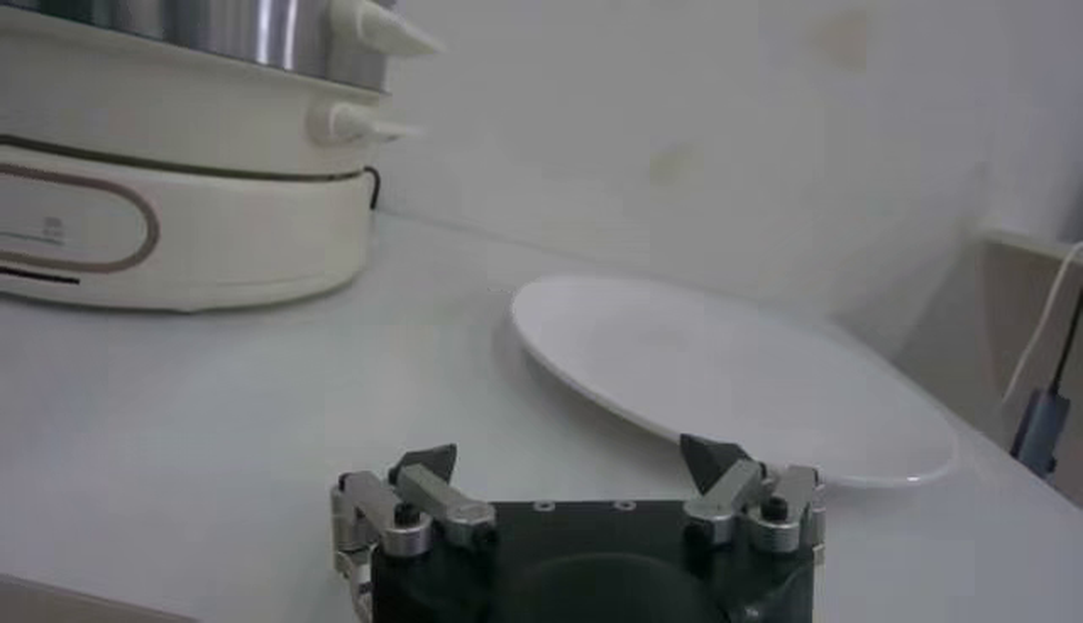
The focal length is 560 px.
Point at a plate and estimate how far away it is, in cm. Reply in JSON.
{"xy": [716, 368], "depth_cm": 44.6}
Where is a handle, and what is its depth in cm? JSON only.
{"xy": [381, 36], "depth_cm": 33.1}
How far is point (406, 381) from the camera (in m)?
0.33
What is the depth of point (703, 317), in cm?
52.8
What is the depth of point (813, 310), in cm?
72.6
